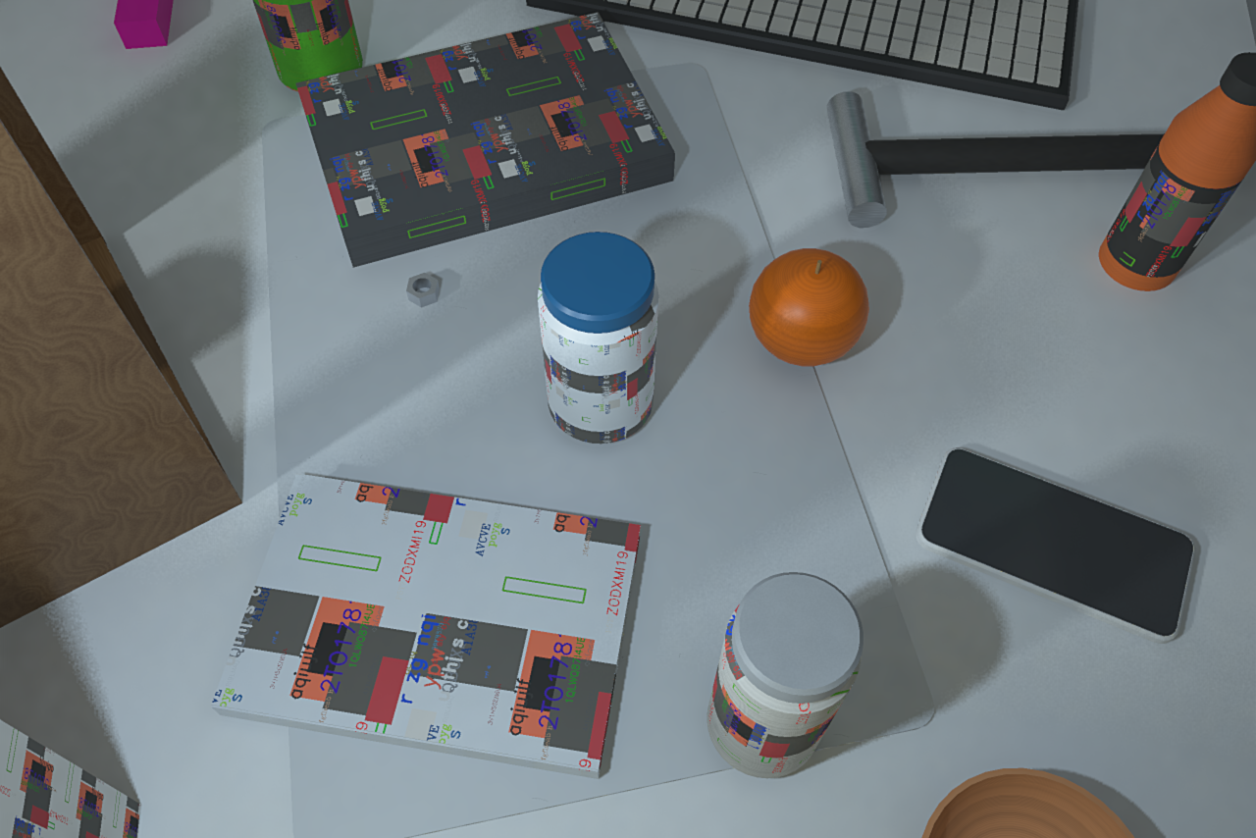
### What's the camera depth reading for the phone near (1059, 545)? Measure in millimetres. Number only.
631

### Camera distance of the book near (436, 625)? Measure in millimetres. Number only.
591

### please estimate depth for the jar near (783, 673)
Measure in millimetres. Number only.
453

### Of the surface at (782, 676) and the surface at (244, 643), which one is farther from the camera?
surface at (244, 643)

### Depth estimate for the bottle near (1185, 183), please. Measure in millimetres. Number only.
660

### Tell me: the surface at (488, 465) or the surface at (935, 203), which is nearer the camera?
surface at (488, 465)

